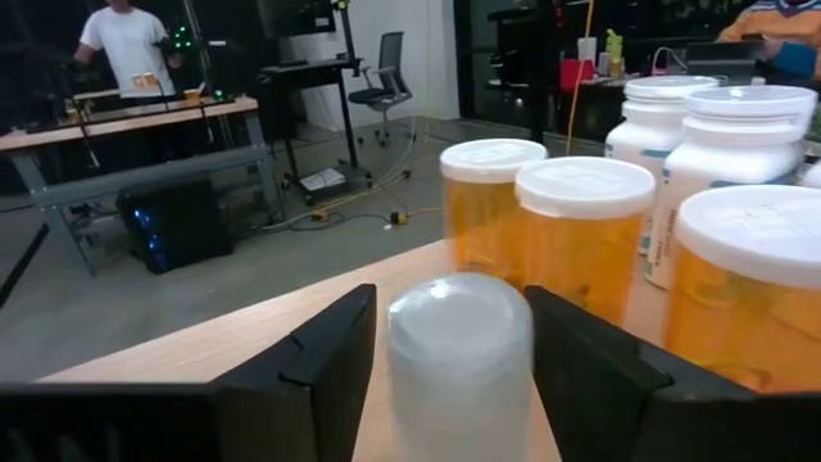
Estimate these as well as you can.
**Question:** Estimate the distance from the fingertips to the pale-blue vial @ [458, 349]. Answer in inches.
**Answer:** 1.0 inches

